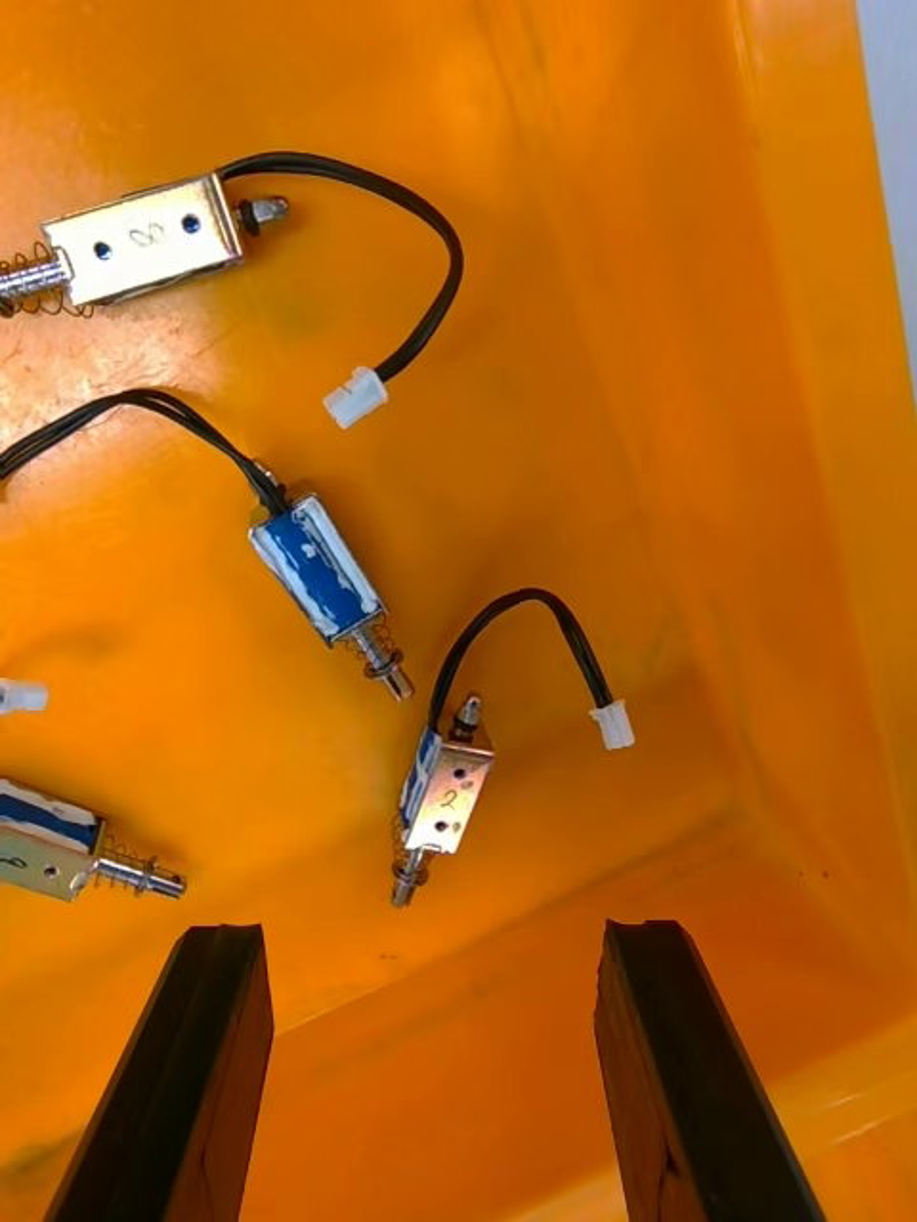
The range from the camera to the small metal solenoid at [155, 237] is 123 millimeters.
